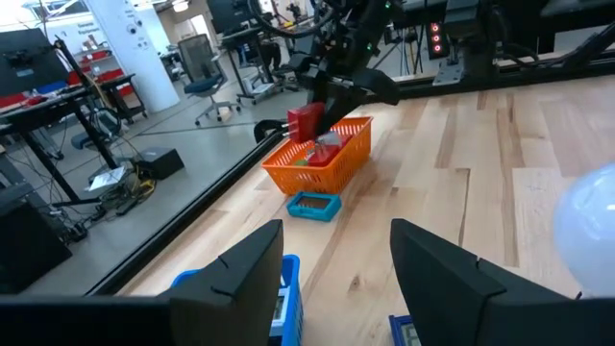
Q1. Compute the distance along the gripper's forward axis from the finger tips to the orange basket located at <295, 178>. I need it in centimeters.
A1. 29.1

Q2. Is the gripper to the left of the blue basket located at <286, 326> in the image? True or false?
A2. False

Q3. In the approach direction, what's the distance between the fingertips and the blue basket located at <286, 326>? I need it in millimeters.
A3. 59

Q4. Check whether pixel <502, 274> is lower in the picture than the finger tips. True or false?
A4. True

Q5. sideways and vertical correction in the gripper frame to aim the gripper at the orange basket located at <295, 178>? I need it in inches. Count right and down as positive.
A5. [-1.2, 3.5]

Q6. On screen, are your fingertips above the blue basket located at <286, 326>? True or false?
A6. True

